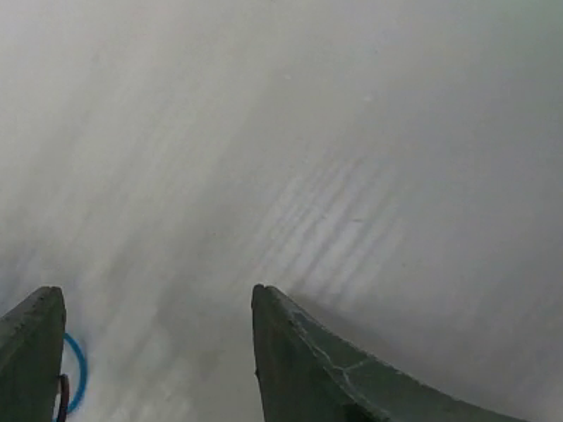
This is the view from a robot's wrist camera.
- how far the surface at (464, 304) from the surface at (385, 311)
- approx. 1.7 cm
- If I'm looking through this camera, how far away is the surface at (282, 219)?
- approx. 16.2 cm
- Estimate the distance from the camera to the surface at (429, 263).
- approx. 14.9 cm
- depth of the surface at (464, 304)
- approx. 14.6 cm
